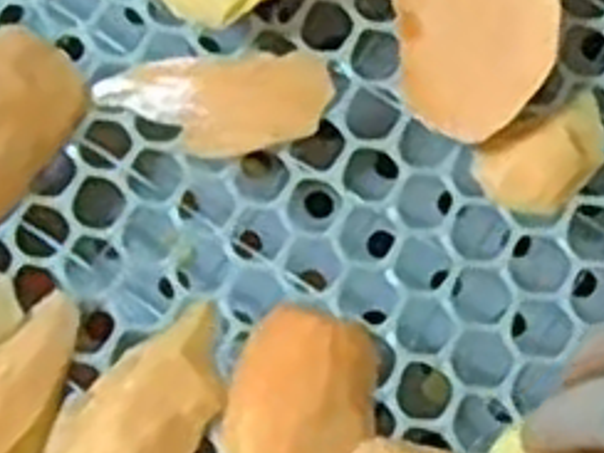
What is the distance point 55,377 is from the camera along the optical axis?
469mm

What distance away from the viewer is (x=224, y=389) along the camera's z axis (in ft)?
1.520

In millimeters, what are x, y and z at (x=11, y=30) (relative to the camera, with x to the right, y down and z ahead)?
(-97, -65, 495)

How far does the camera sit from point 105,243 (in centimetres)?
48.7

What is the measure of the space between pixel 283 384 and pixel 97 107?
0.119 m

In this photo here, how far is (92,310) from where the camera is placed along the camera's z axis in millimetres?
486

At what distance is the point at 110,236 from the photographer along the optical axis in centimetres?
48.5

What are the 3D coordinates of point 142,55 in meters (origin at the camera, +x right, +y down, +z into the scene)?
(-0.054, -0.058, 0.502)

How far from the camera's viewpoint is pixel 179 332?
469 millimetres

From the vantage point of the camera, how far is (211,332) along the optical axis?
0.470 m

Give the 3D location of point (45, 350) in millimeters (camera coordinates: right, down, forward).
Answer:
(-80, 39, 470)

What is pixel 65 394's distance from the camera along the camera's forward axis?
47.0 cm

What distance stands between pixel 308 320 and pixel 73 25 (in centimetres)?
13.7

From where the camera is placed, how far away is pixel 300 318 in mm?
458
